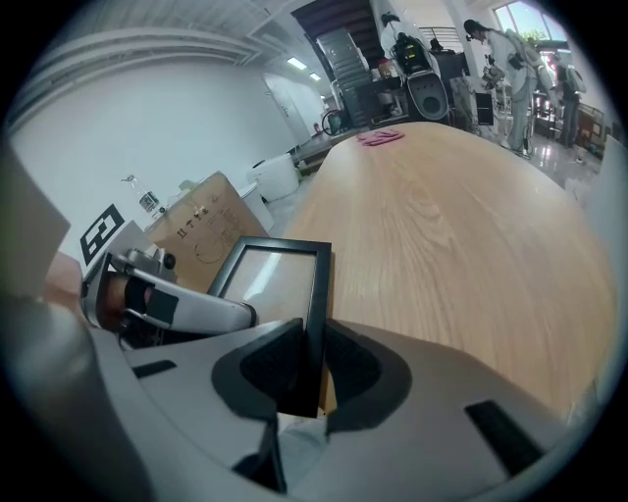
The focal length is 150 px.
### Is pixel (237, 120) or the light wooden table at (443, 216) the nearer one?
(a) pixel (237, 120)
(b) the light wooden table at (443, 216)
b

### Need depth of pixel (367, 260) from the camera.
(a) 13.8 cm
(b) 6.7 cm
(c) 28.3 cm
a

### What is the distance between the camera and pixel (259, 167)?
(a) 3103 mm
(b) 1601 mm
b

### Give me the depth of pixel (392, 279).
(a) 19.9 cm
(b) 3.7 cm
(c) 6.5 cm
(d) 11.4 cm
d

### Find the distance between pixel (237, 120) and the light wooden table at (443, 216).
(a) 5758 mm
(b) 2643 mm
b

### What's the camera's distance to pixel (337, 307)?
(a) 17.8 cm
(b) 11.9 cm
b

